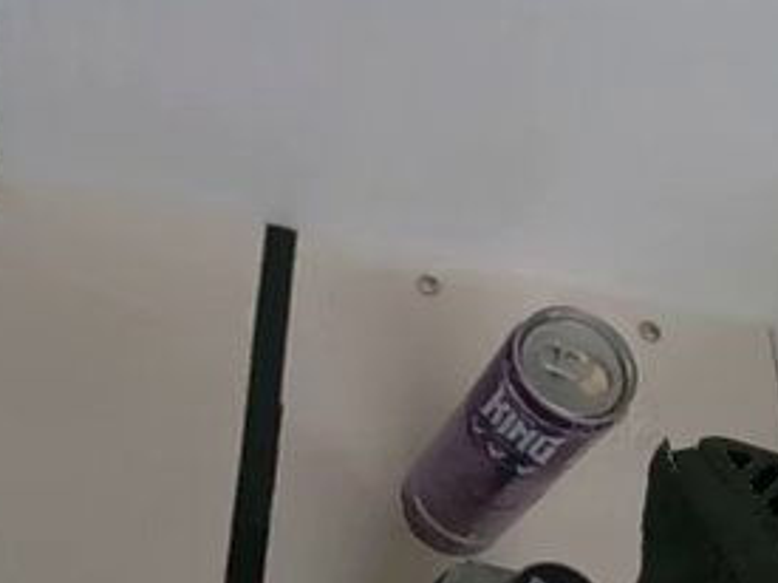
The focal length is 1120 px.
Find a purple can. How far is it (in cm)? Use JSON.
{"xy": [558, 383], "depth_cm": 44.8}
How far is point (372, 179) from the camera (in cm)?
60.2
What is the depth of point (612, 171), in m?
0.585
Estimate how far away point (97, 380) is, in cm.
56.4
